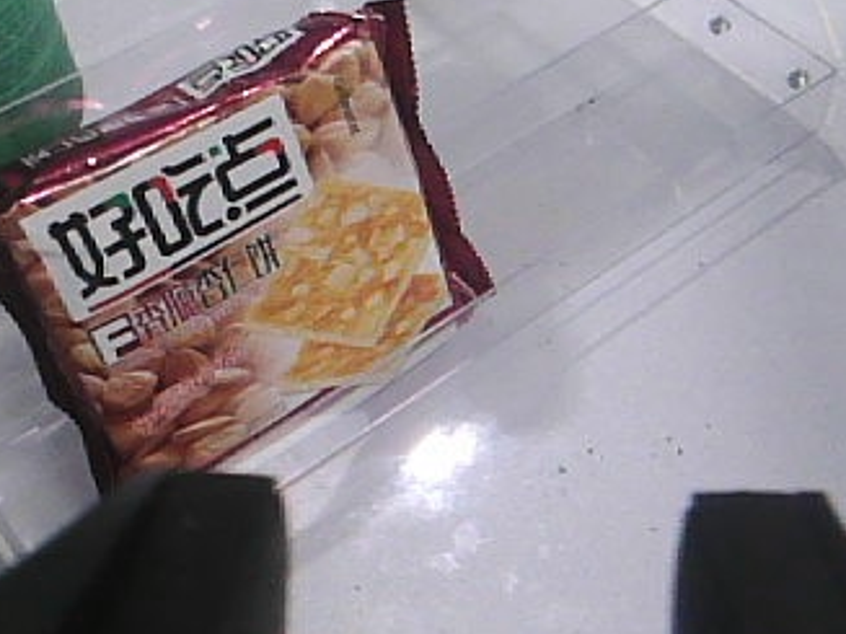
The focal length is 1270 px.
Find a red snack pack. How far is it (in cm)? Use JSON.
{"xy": [234, 252], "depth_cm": 37.1}
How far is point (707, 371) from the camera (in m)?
0.447
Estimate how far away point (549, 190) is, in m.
0.503
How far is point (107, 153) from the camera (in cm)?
34.4
